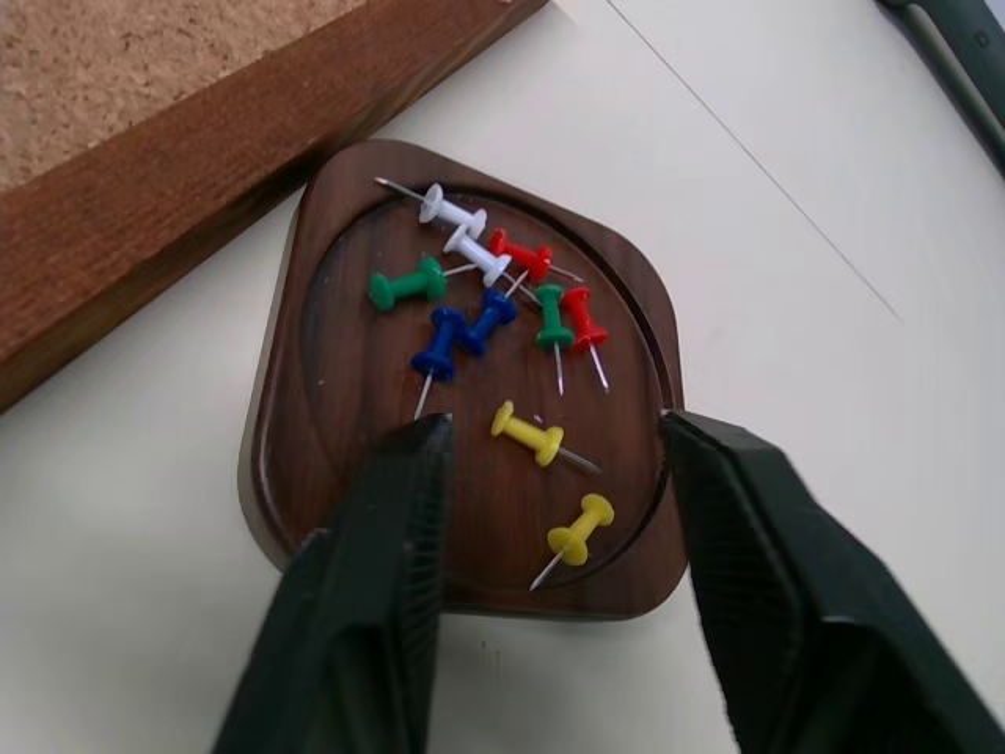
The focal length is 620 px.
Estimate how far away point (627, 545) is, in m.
0.136
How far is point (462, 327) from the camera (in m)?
0.134
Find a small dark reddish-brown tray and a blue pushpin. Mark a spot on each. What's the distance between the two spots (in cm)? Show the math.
Small dark reddish-brown tray: pixel (339, 384), depth ~ 11.4 cm
Blue pushpin: pixel (434, 362), depth ~ 12.5 cm
Offset across the image ~ 1.7 cm
Depth offset = 12.5 - 11.4 = 1.1 cm
Straight-line distance = sqrt(offset across the image**2 + depth offset**2) = sqrt(1.7**2 + 1.1**2) = 2.0 cm
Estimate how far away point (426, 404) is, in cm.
12.5
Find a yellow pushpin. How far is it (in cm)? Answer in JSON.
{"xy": [567, 541], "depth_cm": 12.4}
